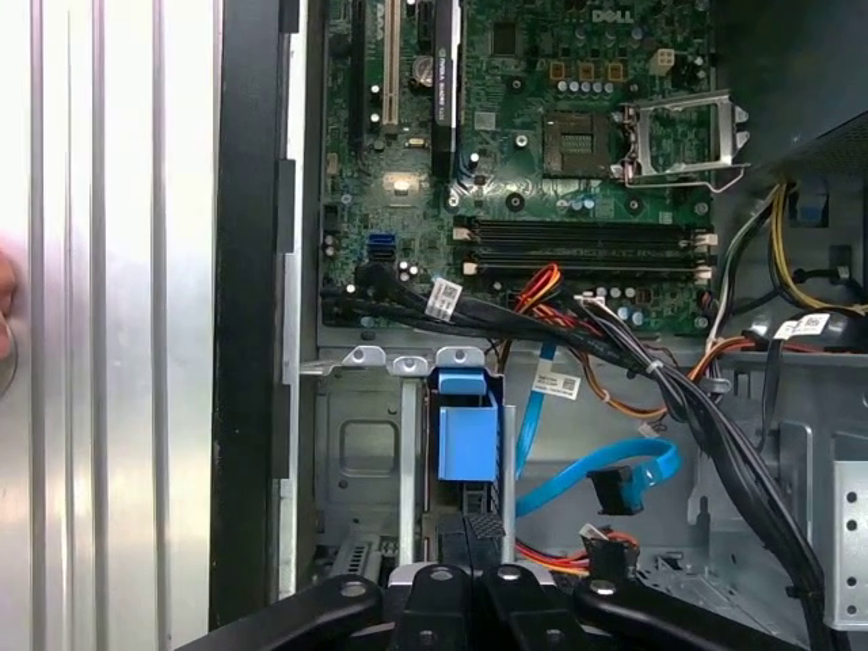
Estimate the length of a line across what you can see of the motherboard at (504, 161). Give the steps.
Real size ≈ 23.0 cm
Endpoints: (324, 156), (711, 168)
Size in pixels = √((711 − 324)² + (168 − 156)²) = 387 px
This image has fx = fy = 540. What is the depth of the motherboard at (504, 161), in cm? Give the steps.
Distance from the camera = focal length × real size / size in pixels = 540 × 23.0 / 387 = 32.1 cm
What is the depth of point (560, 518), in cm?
34.6
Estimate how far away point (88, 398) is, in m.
0.34
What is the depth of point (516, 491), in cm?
34.6
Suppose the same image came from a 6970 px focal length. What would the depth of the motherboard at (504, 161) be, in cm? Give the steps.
Distance from the camera = focal length × real size / size in pixels = 6970 × 23.0 / 387 = 414.2 cm
